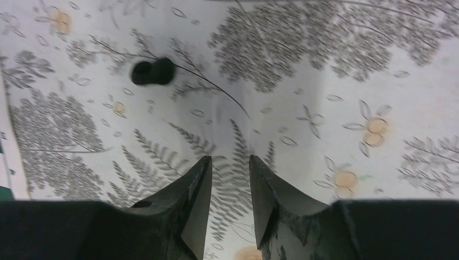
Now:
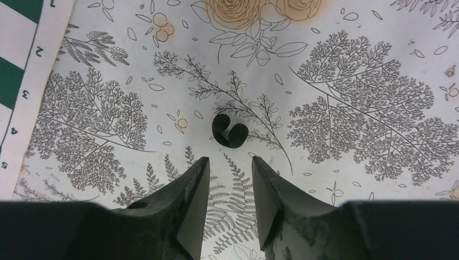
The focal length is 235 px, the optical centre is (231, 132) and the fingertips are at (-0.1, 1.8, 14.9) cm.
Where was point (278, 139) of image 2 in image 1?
[212, 82]
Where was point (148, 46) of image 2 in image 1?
[58, 45]
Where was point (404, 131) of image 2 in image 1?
out of view
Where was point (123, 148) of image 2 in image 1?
[88, 154]
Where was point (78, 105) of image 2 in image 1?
[39, 128]
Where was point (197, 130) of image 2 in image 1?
[135, 108]
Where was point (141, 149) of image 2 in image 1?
[102, 150]
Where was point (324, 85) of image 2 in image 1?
out of view
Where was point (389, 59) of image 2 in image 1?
out of view
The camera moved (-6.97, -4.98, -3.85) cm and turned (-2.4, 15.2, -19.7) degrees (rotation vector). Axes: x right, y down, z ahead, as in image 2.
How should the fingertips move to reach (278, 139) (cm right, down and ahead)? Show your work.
In image 1: (212, 82)
Lens distortion: small
Corrected for the turn = (212, 82) rotated by (2.4, -15.2, 19.7) degrees = (168, 54)
Disparity in x = 168 − 278 = -110 px
Pixels from centre = 168 − 231 = -63 px
Depth = (focal length × move right − pixels from centre × move ahead) / disparity = (235 × (-6.97) − (-63) × (-3.85)) / (-110) = (-1637.95 − 242.55) / (-110) = -1880.5 / (-110) = 17.1 cm
Right of the camera = (x − centre x) × depth / focal length = (278 − 231) × 17.1 / 235 = 3.4 cm
Down from the camera = (y − centre y) × depth / focal length = (139 − 132) × 17.1 / 235 = 0.5 cm
From the fingertips = (right, down, depth) − fingertips = (3.4, 0.5, 17.1) − (-0.1, 1.8, 14.9) = (3.5, -1.3, 2.2) cm
Between the fingers? no
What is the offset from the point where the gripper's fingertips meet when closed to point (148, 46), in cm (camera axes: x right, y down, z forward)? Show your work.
In image 1: (58, 45)
Lens distortion: small
Corrected for the turn = (58, 45) rotated by (2.4, -15.2, 19.7) degrees = (-10, -74)
Disparity in x = -10 − 148 = -158 px
Pixels from centre = -10 − 231 = -241 px
Depth = (focal length × move right − pixels from centre × move ahead) / disparity = (235 × (-6.97) − (-241) × (-3.85)) / (-158) = (-1637.95 − 927.85) / (-158) = -2565.8 / (-158) = 16.2 cm
Right of the camera = (x − centre x) × depth / focal length = (148 − 231) × 16.2 / 235 = -5.7 cm
Down from the camera = (y − centre y) × depth / focal length = (46 − 132) × 16.2 / 235 = -5.9 cm
From the fingertips = (right, down, depth) − fingertips = (-5.7, -5.9, 16.2) − (-0.1, 1.8, 14.9) = (-5.6, -7.7, 1.3) cm
Between the fingers? no
